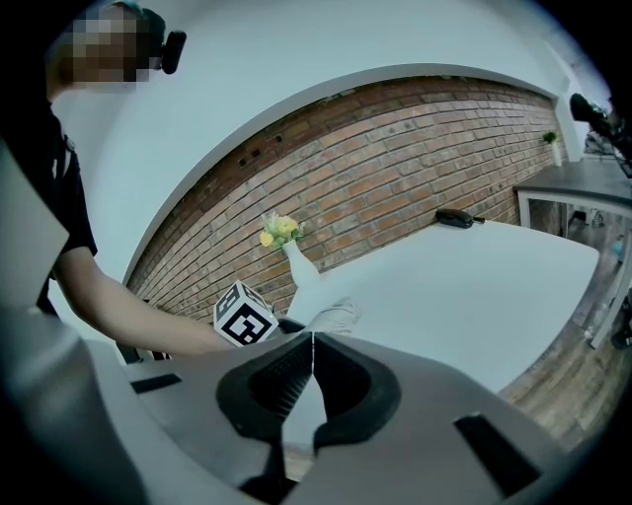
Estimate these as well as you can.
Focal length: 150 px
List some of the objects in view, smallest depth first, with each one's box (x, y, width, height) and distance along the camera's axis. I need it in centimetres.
1. white fiducial marker cube: [213, 281, 65, 65]; 17.3 cm
2. white cloth: [305, 297, 57, 40]; 27.6 cm
3. yellow flower bouquet: [260, 212, 44, 39]; 50.3 cm
4. white vase: [282, 241, 38, 47]; 56.1 cm

